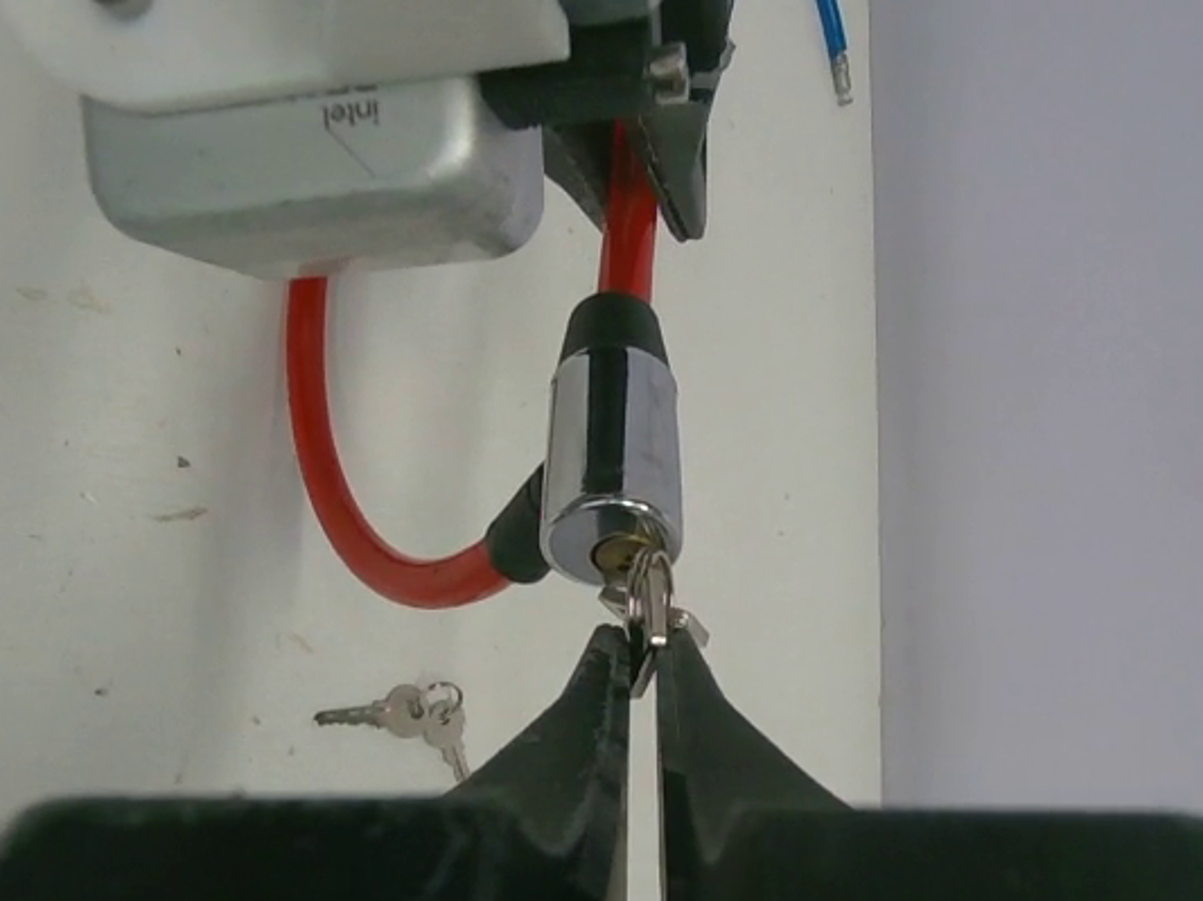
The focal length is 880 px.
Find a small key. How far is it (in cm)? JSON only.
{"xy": [398, 712], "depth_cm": 32.6}
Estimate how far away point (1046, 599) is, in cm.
58.3
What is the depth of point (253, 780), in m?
0.286
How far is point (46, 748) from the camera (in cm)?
24.3
